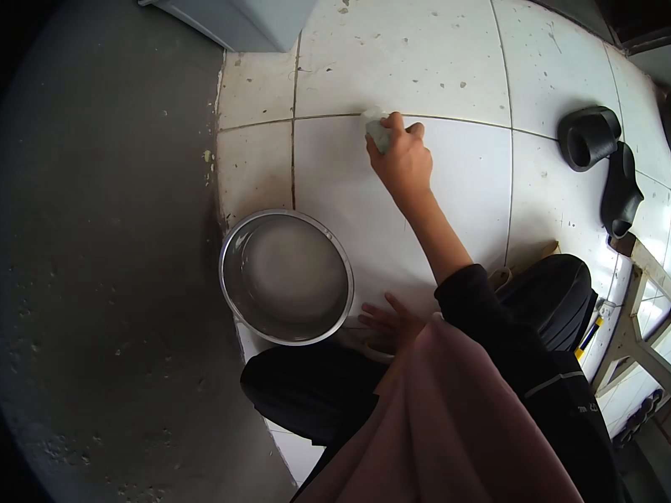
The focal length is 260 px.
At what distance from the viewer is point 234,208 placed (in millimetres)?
469

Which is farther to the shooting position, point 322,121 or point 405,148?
point 322,121

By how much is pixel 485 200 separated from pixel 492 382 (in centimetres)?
34.6

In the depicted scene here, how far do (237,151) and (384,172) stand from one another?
285 millimetres

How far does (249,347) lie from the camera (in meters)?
0.55

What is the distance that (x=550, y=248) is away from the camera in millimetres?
387

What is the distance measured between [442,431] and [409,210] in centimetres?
25.0

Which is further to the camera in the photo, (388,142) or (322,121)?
(322,121)

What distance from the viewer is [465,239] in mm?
422

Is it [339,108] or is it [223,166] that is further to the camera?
[223,166]

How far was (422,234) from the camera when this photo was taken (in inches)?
12.03

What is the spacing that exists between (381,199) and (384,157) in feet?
0.38

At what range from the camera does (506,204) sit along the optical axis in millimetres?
392

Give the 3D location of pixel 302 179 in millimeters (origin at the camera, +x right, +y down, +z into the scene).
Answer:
(-59, -126, 441)

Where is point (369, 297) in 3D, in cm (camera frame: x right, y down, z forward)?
(6.2, 8.7, 47.7)

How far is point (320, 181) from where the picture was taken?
1.442ft

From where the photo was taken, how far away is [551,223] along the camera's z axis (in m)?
0.38

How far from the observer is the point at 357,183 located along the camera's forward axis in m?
0.44

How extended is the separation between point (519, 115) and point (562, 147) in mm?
112

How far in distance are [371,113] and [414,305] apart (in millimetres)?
344

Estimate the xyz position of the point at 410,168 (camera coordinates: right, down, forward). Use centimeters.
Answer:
(9.3, -10.5, 30.4)
